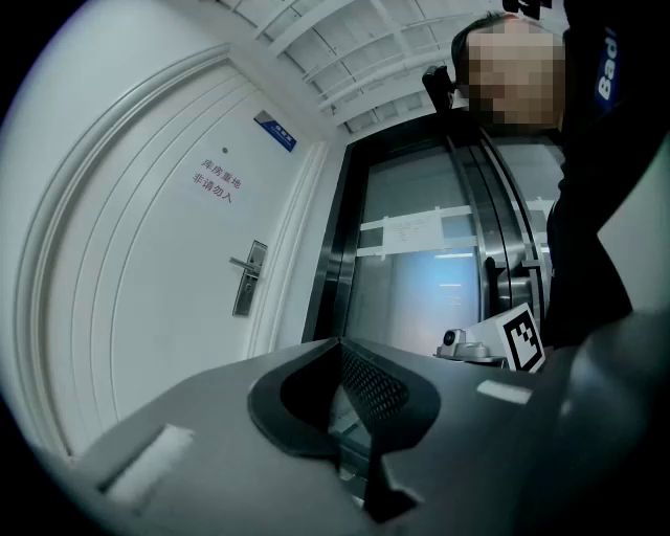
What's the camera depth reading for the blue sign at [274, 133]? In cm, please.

72.0 cm

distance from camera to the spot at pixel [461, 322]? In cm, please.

55.3 cm

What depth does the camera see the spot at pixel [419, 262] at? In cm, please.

75.2 cm

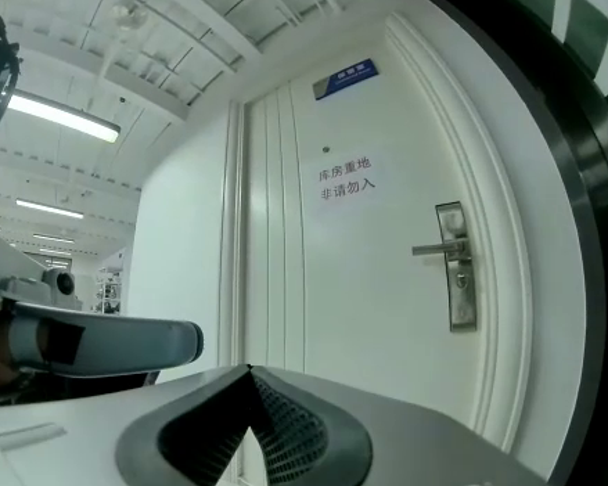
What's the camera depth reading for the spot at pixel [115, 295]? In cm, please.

319.9 cm

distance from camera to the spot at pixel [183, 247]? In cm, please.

107.8 cm

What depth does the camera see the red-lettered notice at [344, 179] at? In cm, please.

74.0 cm

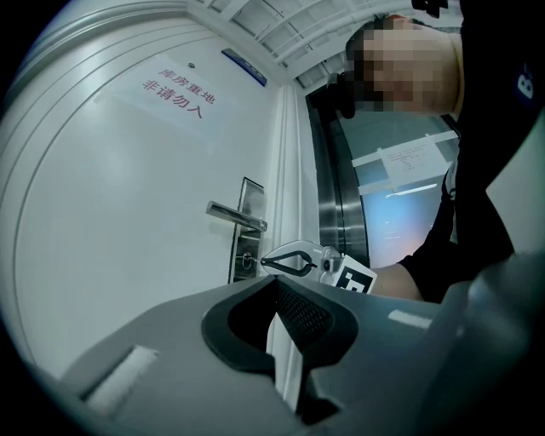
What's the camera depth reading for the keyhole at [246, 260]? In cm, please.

28.1 cm

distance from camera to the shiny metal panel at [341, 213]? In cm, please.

60.5 cm

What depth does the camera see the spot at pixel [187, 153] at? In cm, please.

22.6 cm

